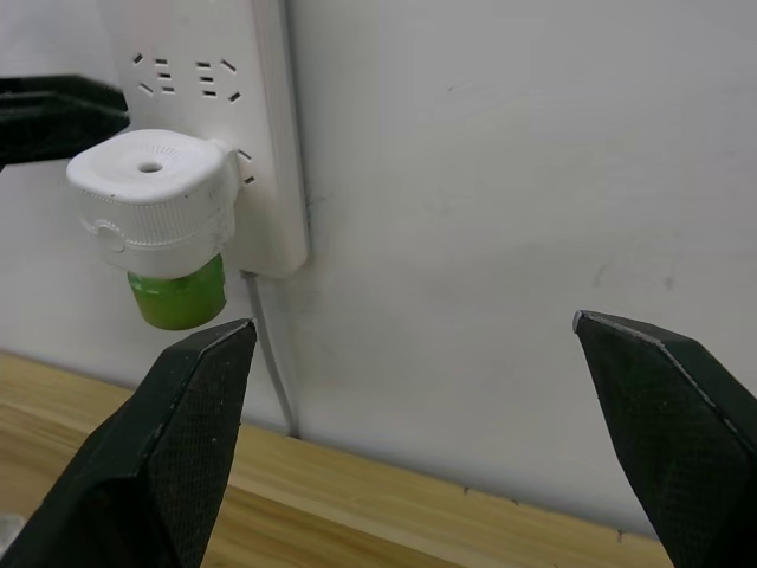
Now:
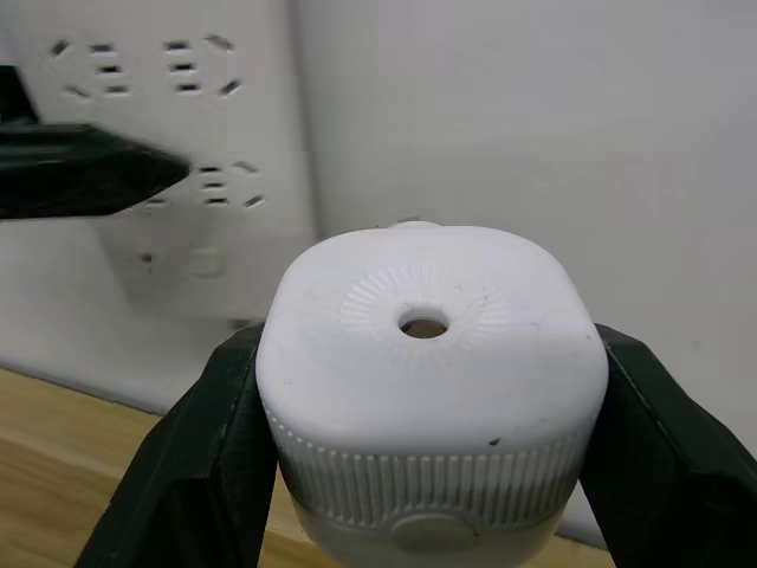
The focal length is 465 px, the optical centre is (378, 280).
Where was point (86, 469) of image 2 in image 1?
hidden
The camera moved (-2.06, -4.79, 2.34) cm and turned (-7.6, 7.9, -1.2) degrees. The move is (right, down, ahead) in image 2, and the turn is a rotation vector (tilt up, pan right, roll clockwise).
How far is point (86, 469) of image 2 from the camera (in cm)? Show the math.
In image 1: hidden, so can't triangulate
Depth ≈ 33.3 cm
